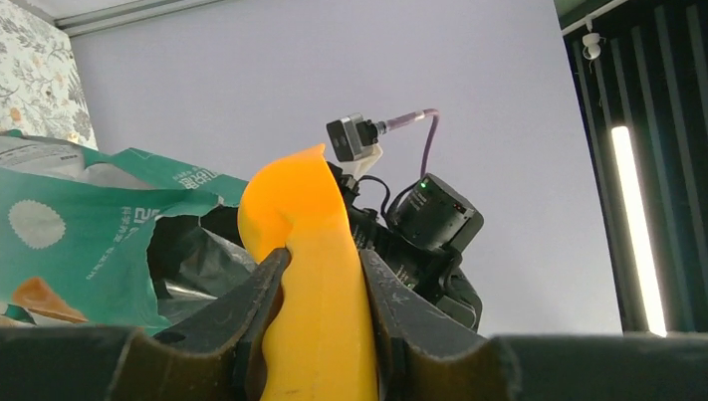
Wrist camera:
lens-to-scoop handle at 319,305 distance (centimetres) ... 9.7
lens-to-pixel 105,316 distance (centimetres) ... 29.3
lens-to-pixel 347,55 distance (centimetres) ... 85.2
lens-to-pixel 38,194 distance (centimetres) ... 29.7
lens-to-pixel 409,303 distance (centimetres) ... 9.6
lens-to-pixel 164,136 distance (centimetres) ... 82.9
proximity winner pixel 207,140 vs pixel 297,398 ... pixel 297,398
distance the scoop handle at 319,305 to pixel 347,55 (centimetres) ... 81.8
